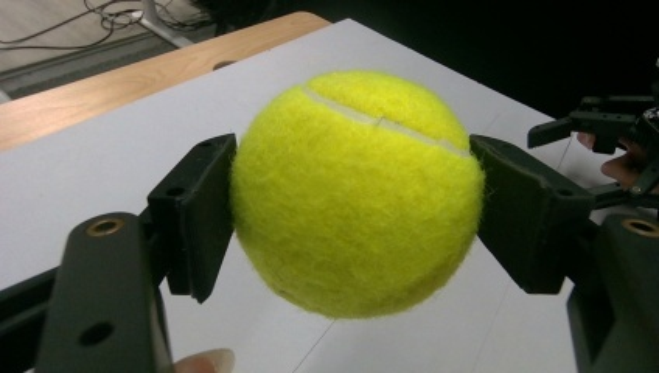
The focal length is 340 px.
What's the minimum gripper opening that fits around the yellow tennis ball?
(1) 0.067 metres
(2) 0.295 metres
(3) 0.032 metres
(4) 0.140 metres
-> (1) 0.067 metres
Work out how far the yellow tennis ball is from the camera's viewpoint.
(1) 0.075 metres
(2) 0.037 metres
-> (1) 0.075 metres
